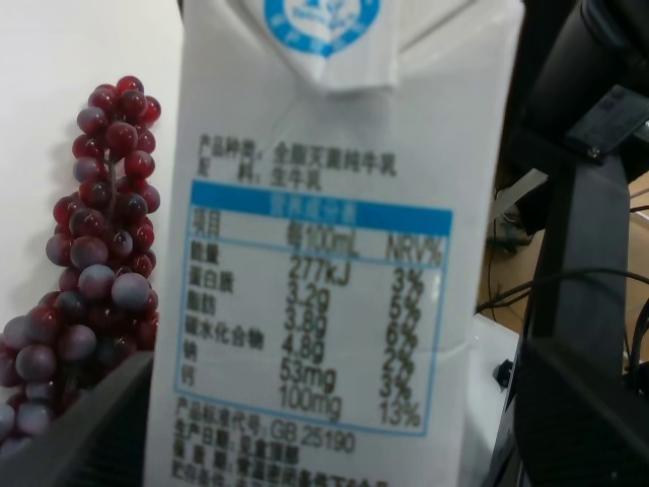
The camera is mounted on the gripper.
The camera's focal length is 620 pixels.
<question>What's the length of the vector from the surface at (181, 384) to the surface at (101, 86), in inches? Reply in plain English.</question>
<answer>A string stretched from the surface at (181, 384) to the surface at (101, 86) would measure 14 in.</answer>
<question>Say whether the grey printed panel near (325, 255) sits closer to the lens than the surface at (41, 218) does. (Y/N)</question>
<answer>Y</answer>
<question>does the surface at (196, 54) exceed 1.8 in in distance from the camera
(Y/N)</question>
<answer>Y</answer>
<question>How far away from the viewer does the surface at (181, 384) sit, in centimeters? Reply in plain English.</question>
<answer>The camera sees the surface at (181, 384) at a depth of 9 cm.</answer>
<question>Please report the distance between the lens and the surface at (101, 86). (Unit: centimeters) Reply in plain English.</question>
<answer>The depth of the surface at (101, 86) is 40 cm.</answer>
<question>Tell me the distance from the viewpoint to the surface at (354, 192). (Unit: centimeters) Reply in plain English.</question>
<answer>Along the camera's viewing axis, the surface at (354, 192) is 8 cm out.</answer>
